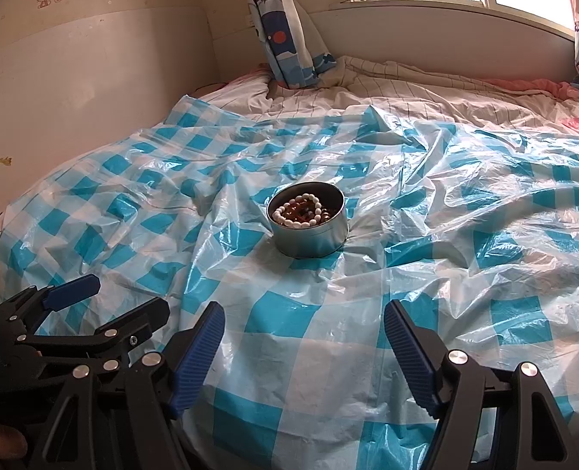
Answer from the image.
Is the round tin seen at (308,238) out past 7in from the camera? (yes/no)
yes

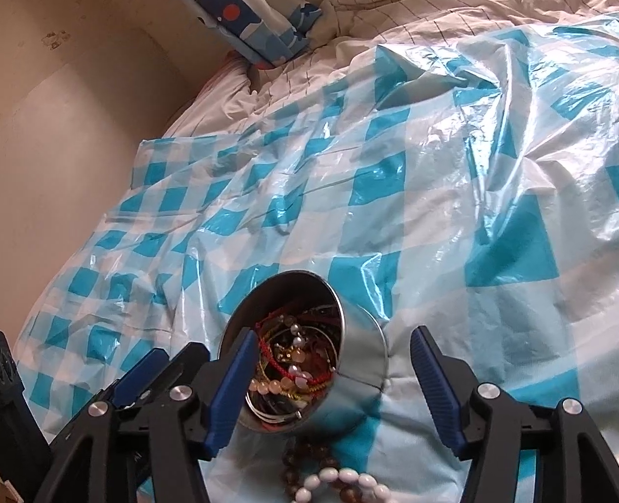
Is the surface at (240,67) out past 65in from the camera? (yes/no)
no

